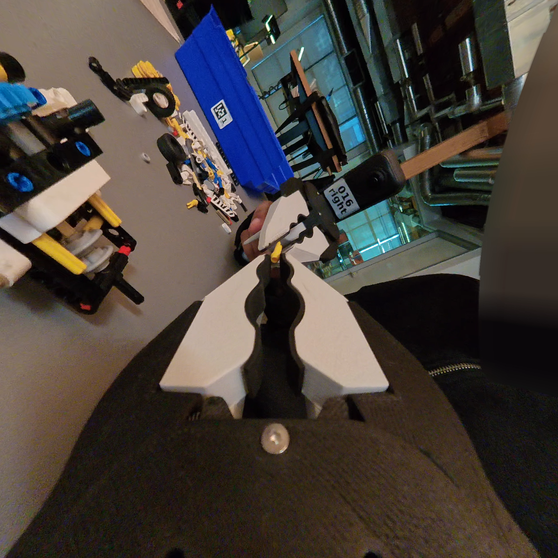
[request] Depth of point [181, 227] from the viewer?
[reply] The depth is 22.4 centimeters.
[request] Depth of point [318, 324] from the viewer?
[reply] The depth is 8.4 centimeters.
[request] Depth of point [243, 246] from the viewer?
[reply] The depth is 25.9 centimeters.
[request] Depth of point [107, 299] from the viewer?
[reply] The depth is 12.8 centimeters.
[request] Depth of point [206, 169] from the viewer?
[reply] The depth is 32.7 centimeters.
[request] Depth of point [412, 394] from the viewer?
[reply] The depth is 6.3 centimeters.
